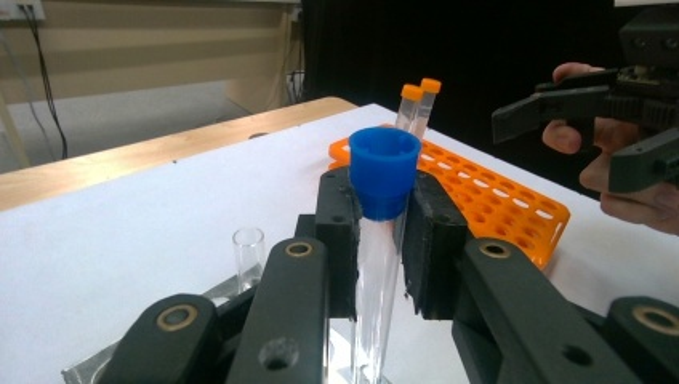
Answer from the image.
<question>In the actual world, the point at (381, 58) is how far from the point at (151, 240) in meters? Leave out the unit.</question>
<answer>1.216</answer>
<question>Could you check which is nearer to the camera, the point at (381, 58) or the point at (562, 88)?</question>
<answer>point at (562, 88)</answer>
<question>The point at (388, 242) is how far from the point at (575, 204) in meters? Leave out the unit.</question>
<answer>0.478</answer>
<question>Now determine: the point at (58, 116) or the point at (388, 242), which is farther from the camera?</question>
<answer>point at (58, 116)</answer>
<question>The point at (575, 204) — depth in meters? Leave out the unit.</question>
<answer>0.464</answer>
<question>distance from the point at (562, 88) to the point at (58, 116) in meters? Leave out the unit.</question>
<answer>1.662</answer>
